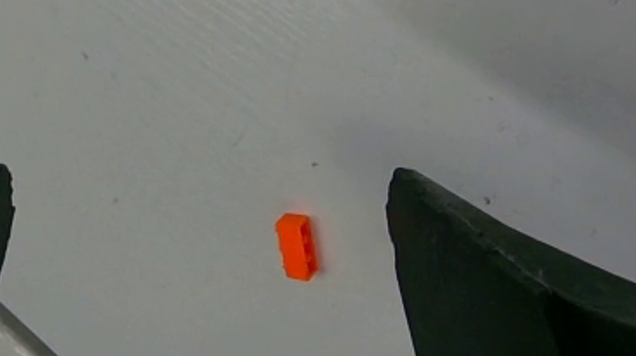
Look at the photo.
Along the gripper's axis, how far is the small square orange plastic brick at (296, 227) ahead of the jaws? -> 4.2 cm
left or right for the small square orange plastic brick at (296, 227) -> right
